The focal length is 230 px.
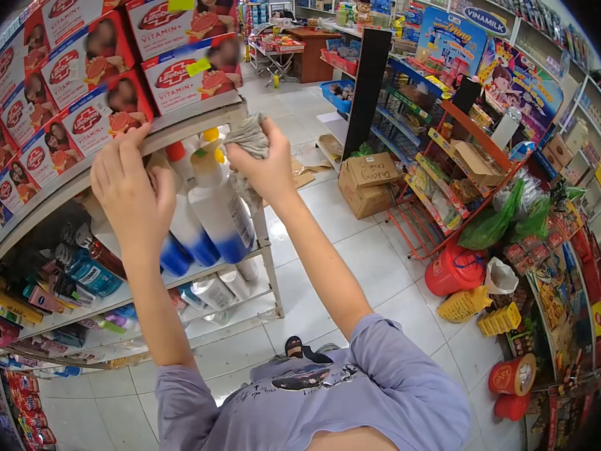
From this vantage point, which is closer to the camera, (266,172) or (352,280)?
(266,172)

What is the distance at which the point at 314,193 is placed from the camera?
1627 mm

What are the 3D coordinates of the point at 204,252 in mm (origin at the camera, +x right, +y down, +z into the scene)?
(-169, 47, 380)

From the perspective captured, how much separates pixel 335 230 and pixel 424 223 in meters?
0.735

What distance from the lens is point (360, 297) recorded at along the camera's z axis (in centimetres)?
31.1

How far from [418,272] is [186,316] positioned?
1.441 metres

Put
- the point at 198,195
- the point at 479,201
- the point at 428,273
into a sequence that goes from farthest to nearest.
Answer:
the point at 428,273 > the point at 479,201 > the point at 198,195

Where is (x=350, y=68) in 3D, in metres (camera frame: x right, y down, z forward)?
(0.292, -0.893, 1.065)

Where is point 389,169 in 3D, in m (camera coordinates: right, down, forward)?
(0.589, -0.368, 1.413)

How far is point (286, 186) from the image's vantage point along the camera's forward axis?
0.252 m

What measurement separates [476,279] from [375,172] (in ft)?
3.022

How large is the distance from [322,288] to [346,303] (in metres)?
0.039

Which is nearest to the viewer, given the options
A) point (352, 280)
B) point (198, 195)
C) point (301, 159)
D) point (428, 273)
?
point (198, 195)

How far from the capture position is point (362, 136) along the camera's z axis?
1.489 meters

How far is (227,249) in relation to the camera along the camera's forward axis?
38.7 centimetres

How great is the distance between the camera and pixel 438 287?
124.5cm

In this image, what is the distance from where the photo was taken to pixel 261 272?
0.712 m

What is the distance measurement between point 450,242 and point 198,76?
132.1 centimetres

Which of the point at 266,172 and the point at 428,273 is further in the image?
the point at 428,273

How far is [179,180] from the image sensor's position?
282 millimetres

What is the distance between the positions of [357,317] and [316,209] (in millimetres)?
1277

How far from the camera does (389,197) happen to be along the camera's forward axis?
1.508 meters

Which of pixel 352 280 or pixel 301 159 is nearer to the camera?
pixel 352 280
